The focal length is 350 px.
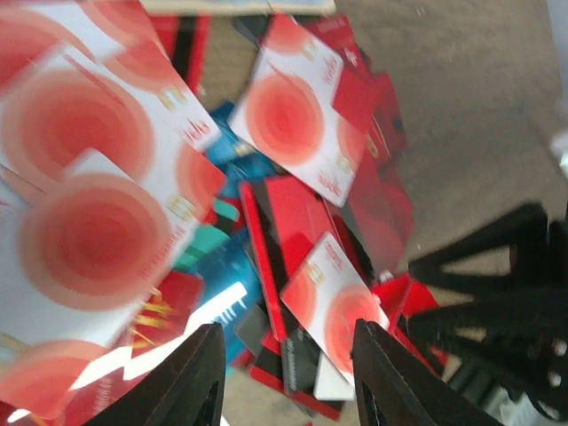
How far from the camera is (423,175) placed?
29.4cm

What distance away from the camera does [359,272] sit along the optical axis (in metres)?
0.233

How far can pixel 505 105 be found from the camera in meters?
0.396

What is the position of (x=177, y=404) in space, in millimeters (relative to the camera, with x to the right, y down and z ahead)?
(-20, 34, 61)

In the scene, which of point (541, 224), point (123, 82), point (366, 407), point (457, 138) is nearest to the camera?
point (366, 407)

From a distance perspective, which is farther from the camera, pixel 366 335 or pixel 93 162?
pixel 93 162

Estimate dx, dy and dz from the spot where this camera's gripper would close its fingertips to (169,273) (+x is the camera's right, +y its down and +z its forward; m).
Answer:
(-0.054, -0.009, 0.062)

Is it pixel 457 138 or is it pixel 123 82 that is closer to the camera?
pixel 123 82

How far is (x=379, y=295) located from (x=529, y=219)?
0.103 m

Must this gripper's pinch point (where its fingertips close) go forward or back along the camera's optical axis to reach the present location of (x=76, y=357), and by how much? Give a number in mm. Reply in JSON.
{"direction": "forward", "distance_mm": 33}

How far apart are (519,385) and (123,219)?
194mm

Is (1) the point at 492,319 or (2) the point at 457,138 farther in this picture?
(2) the point at 457,138

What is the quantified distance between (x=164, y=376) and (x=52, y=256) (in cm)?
9.0

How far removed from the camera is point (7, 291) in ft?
0.384

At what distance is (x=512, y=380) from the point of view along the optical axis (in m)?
0.163

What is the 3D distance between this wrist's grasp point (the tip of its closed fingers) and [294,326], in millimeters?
104

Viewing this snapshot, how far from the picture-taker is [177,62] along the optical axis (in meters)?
0.174

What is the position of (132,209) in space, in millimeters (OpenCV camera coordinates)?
(-65, -3, 145)

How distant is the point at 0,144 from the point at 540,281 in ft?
0.857

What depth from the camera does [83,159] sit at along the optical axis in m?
0.136

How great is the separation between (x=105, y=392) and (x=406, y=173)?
0.800ft

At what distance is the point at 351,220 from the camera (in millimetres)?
232

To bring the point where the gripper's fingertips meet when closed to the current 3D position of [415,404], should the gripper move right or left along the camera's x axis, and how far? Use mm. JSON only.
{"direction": "right", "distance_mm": 20}

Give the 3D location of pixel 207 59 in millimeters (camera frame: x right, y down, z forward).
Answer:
(-43, -84, 185)

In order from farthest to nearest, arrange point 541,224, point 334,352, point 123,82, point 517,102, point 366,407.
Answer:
1. point 517,102
2. point 334,352
3. point 541,224
4. point 123,82
5. point 366,407

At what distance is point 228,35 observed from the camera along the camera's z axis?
0.193 m

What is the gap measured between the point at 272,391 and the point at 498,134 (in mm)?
357
